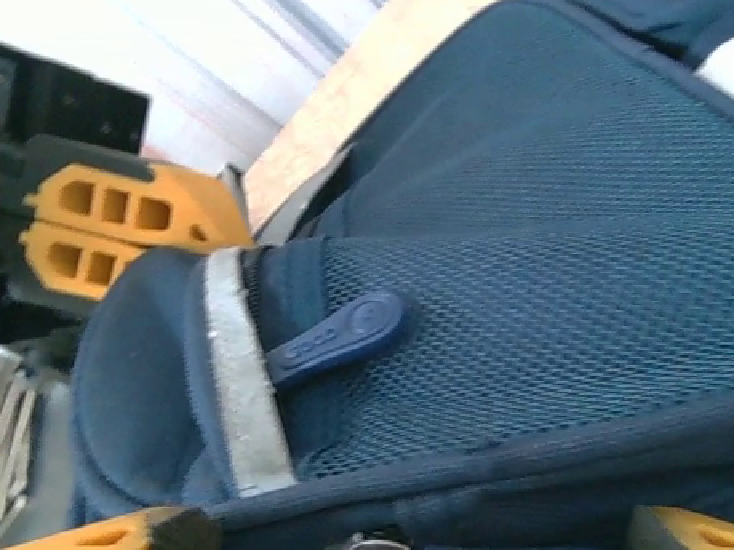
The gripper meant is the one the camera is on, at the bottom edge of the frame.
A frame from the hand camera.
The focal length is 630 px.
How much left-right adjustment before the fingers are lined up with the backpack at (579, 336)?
1.0 inches to the right, more or less.
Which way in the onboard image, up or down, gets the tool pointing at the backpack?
Go up.
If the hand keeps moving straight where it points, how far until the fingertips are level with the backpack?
The backpack is 0.8 inches ahead.
